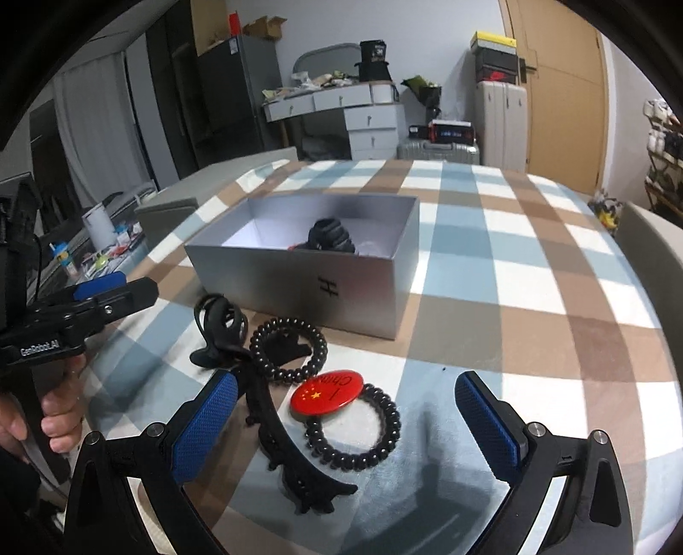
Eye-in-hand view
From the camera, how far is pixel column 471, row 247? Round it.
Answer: It's about 24 cm away.
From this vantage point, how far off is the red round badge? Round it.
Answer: Depth: 13 cm.
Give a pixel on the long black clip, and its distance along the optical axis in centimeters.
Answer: column 273, row 436, 12 cm
